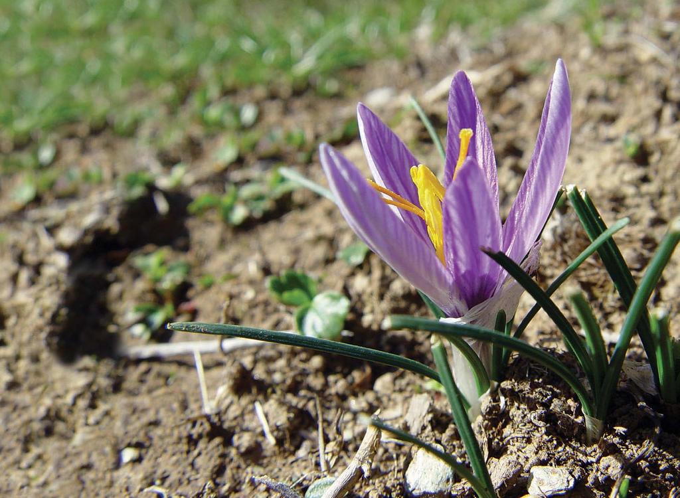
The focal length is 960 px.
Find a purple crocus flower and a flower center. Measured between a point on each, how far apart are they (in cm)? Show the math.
Purple crocus flower: at (455, 204), depth ≈ 14.7 cm
Flower center: at (429, 194), depth ≈ 15.7 cm
Offset across the image ≈ 0.4 cm
Depth offset = 15.7 - 14.7 = 1.0 cm
Straight-line distance = √(offset across the image² + depth offset²) = √(0.4² + 1.0²) = 1.1 cm
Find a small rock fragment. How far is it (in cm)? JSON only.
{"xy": [418, 412], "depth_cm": 19.3}
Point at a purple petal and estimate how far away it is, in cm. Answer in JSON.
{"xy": [541, 170], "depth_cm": 15.3}
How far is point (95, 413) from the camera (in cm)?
22.1
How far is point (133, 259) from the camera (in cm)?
27.2
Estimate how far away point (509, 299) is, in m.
0.163
